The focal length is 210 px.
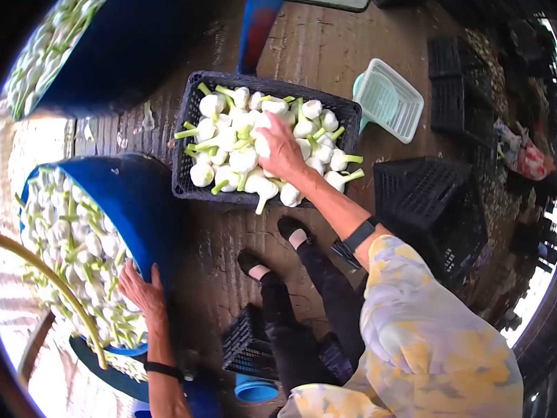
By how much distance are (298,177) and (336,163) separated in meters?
0.193

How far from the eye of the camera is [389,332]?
0.127 metres

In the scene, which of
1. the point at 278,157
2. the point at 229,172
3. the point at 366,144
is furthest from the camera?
the point at 366,144

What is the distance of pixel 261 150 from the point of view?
0.404 meters

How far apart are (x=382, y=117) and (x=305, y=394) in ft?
3.006

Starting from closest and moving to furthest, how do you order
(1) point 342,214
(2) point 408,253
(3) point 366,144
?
(2) point 408,253 < (1) point 342,214 < (3) point 366,144

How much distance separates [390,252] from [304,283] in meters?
0.798

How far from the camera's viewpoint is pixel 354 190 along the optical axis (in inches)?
35.63

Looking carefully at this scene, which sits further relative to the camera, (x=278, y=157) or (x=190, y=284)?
(x=190, y=284)

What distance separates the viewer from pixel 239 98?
0.466 metres

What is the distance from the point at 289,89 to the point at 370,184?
0.639 metres

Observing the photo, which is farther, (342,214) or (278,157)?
(278,157)

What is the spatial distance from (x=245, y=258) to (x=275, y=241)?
0.144 m

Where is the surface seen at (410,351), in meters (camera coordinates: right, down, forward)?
(0.091, 0.102, 0.105)

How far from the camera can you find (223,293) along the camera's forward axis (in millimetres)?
926

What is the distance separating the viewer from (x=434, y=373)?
87 millimetres

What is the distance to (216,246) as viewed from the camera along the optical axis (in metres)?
0.849

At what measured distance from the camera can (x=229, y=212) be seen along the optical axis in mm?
837

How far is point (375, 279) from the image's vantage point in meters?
0.253

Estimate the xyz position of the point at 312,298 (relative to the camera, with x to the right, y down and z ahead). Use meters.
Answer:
(0.172, 0.467, 1.034)

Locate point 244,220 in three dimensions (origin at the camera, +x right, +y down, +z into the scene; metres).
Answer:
(-0.136, 0.047, 0.857)

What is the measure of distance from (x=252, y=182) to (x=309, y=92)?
26.1 centimetres
